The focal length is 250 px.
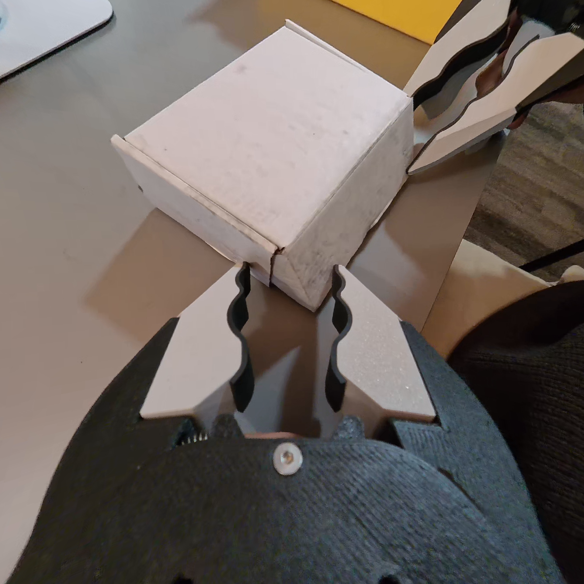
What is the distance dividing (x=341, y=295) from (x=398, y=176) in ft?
0.447

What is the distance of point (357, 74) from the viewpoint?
16.3cm

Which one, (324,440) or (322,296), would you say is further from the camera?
(322,296)

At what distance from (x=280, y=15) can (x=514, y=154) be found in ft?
5.525

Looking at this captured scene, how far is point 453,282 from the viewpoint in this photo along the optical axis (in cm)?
27.7

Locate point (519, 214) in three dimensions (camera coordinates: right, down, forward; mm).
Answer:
(1112, -377, 1197)

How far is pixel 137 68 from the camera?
0.218m

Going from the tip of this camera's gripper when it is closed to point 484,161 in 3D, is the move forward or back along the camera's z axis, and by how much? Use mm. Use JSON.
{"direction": "forward", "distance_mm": 80}

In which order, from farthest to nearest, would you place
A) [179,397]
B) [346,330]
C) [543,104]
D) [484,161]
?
[543,104] > [484,161] > [346,330] > [179,397]

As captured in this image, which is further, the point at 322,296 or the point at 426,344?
the point at 322,296

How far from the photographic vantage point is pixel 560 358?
181 millimetres

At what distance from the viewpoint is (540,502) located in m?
0.150

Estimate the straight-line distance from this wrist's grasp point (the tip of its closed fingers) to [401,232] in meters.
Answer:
0.103

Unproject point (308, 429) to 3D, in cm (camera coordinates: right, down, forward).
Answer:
(1.0, 8.0, 14.2)

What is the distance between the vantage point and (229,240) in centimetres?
13.7

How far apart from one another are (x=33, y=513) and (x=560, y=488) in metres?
0.283

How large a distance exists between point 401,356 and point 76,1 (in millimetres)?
410

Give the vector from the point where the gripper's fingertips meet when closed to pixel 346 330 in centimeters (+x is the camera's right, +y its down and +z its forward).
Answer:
(2.0, 2.8, -6.3)

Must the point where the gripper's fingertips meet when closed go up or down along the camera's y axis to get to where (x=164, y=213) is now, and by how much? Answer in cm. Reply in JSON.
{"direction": "up", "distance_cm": 4.2}

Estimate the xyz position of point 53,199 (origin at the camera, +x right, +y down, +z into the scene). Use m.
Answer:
(-0.165, -0.064, 0.169)

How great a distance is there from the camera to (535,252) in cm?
113.5

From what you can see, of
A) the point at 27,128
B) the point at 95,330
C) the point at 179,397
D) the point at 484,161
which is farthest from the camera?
the point at 484,161

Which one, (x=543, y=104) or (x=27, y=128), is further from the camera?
(x=543, y=104)

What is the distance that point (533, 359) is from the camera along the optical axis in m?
0.191

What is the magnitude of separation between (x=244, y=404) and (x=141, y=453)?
0.029 meters

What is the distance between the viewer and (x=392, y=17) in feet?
0.908

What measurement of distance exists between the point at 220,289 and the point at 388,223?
0.150 meters
